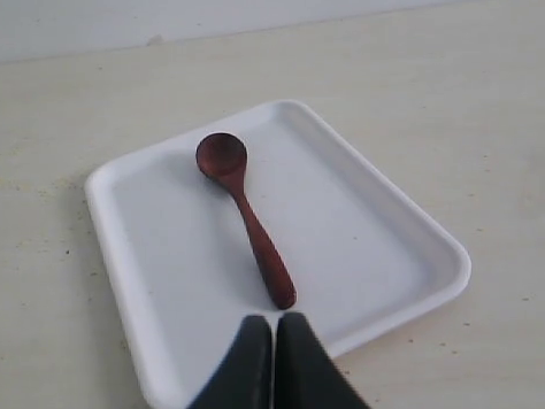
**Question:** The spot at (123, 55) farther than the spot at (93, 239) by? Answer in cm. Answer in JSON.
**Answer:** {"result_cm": 24.8}

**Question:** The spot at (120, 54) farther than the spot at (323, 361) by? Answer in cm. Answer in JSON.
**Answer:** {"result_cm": 57.5}

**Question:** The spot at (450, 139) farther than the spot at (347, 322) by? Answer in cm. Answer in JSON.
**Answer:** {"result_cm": 11.6}

